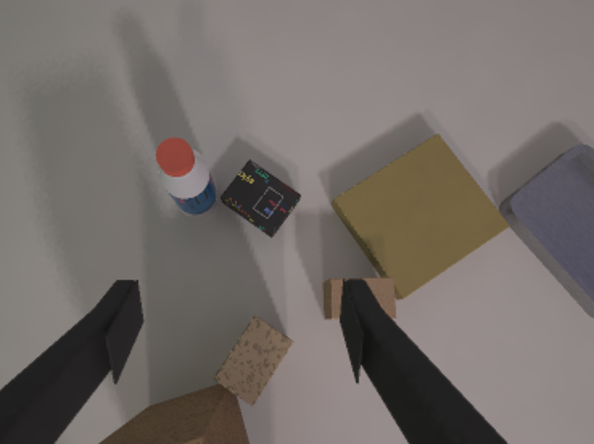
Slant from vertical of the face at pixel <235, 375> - 90 degrees
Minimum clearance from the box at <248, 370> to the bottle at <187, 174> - 5 in
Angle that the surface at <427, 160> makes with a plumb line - 90 degrees
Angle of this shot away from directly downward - 14 degrees
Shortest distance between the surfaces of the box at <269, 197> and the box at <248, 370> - 3 in
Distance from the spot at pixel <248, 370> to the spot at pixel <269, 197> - 7 in
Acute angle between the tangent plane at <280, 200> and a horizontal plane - 0 degrees
